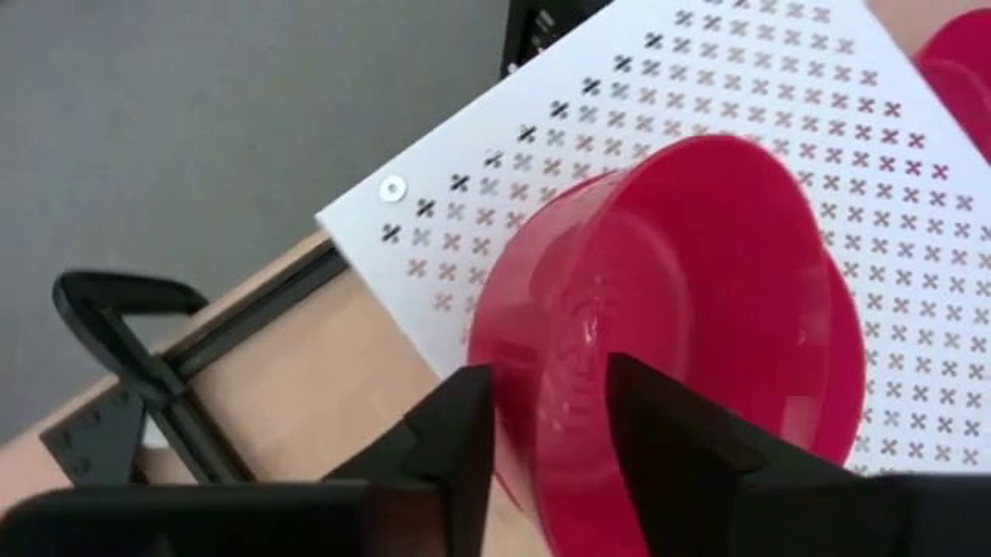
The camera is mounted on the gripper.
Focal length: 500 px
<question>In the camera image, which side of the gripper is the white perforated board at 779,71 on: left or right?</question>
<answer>right</answer>
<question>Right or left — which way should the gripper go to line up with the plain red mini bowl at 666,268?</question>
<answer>right</answer>
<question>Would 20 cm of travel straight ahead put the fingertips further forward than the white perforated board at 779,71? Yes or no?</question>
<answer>Yes.</answer>
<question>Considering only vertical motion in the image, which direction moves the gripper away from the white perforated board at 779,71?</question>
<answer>down</answer>
